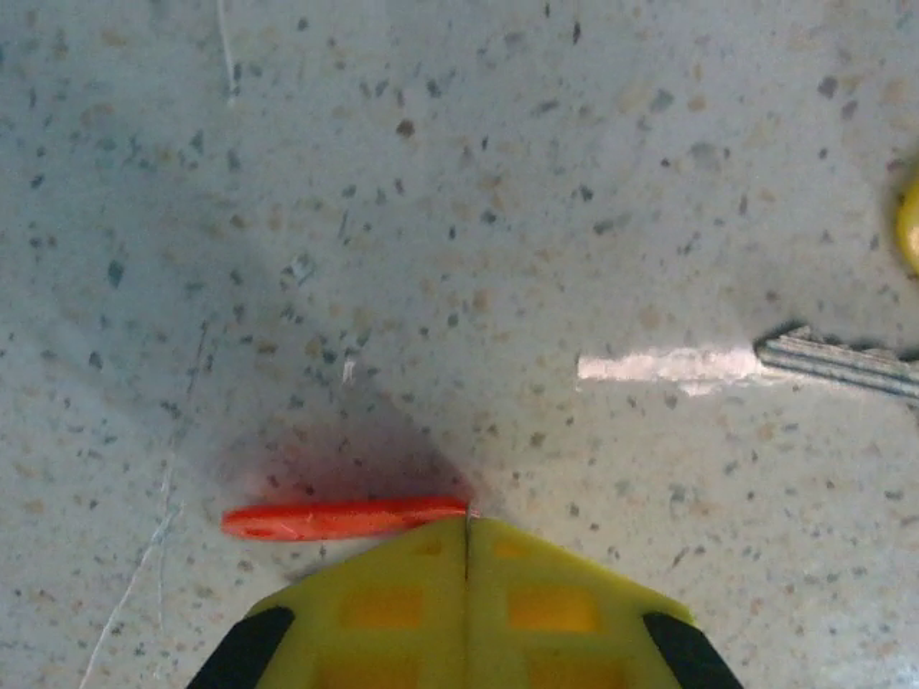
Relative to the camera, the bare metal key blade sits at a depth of 0.091 m.
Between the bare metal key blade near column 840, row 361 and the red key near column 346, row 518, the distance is 0.092 m.
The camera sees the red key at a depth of 0.110 m.
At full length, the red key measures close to 0.051 m.
